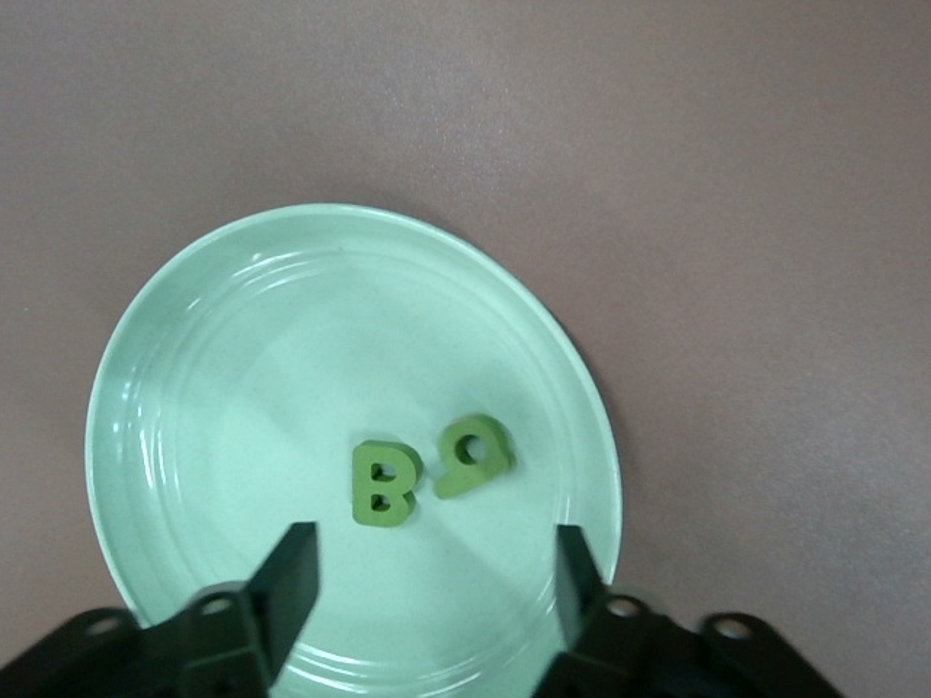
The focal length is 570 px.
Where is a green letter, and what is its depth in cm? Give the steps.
Pixel: (386, 468)
Endpoints: (381, 525), (389, 442)
Apparent span = √((389 − 381)² + (525 − 442)²) = 83 px
Physical span ≈ 3.1 cm
Depth = focal length × physical span ÷ apparent span = 570 × 3.1 ÷ 83 = 21.3 cm
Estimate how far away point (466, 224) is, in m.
0.203
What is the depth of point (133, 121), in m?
0.222
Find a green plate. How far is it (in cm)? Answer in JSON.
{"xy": [309, 333], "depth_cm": 21.5}
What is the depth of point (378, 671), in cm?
22.2
